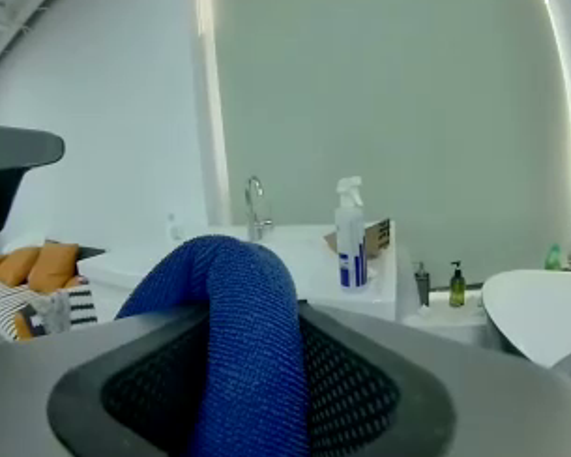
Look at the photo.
Operator: The spot at pixel (x=85, y=298) or the spot at pixel (x=21, y=300), farther from camera? Tell me briefly.
Robot: The spot at pixel (x=21, y=300) is further away.
Operator: Find the real distance, not the image one, between the spot at pixel (x=135, y=42) and the cloth @ (x=236, y=407). I need it in cm. Tell me briefly.
Robot: They're about 179 cm apart.
Operator: What's the length of the vector from the spot at pixel (x=85, y=298) to the spot at pixel (x=165, y=328)? I need it in cm. Tell me briefly.
Robot: 147 cm
Operator: Please report the distance between the lens and the cloth @ (x=236, y=407). I need it in cm. Tell me briefly.
Robot: Roughly 8 cm from the viewpoint.
Operator: what's the real distance the spot at pixel (x=21, y=300) to the spot at pixel (x=278, y=270)
I need it in cm. Tell me briefly.
Robot: That's roughly 214 cm.
Operator: Give me the range from the camera to the spot at pixel (x=165, y=328). I need it in cm. Tell me briefly.
Robot: Somewhere near 8 cm.
Operator: Say the depth of the spot at pixel (x=25, y=90). I need it in cm. Tell me briefly.
Robot: The depth is 180 cm.
Operator: Camera distance of the spot at pixel (x=135, y=42)? I need it in cm. Tell me briefly.
Robot: I'd say 123 cm.
